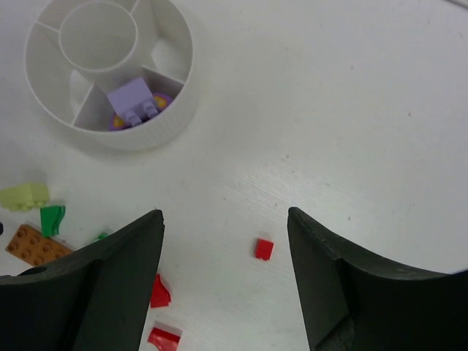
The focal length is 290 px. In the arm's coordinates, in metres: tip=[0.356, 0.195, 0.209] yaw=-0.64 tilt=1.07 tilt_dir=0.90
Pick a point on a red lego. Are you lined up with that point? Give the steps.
Red lego: pixel (264, 248)
Where the gripper would land, going straight down: (224, 226)
Error right in the image ≈ 0.044 m
Error up in the image ≈ -0.025 m
Image right, in the arm's axes = (cos(yaw), sin(yaw)) = (cos(-0.64), sin(-0.64)) = (0.802, -0.597)
Image up, in the arm's axes = (-sin(yaw), cos(yaw)) = (0.597, 0.802)
Move = error right * image right + error up * image up = 0.044 * (0.802, -0.597) + (-0.025) * (0.597, 0.802) = (0.020, -0.046) m
Goal = tip + move = (0.356, 0.195) + (0.020, -0.046) = (0.376, 0.149) m
Length of the move = sqrt(0.020^2 + (-0.046)^2) = 0.050 m
Lined up (within 0.02 m)? 0.050 >= 0.02, so no
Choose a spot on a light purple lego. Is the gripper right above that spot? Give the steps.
Light purple lego: pixel (132, 102)
Where the gripper would land, going straight down: (224, 226)
Error right in the image ≈ -0.071 m
Error up in the image ≈ 0.093 m
Image right, in the arm's axes = (cos(yaw), sin(yaw)) = (cos(-0.64), sin(-0.64)) = (0.802, -0.597)
Image up, in the arm's axes = (-sin(yaw), cos(yaw)) = (0.597, 0.802)
Move = error right * image right + error up * image up = -0.071 * (0.802, -0.597) + 0.093 * (0.597, 0.802) = (-0.001, 0.117) m
Goal = tip + move = (0.356, 0.195) + (-0.001, 0.117) = (0.355, 0.312) m
Length of the move = sqrt((-0.001)^2 + 0.117^2) = 0.117 m
Lined up (within 0.02 m)? 0.117 >= 0.02, so no
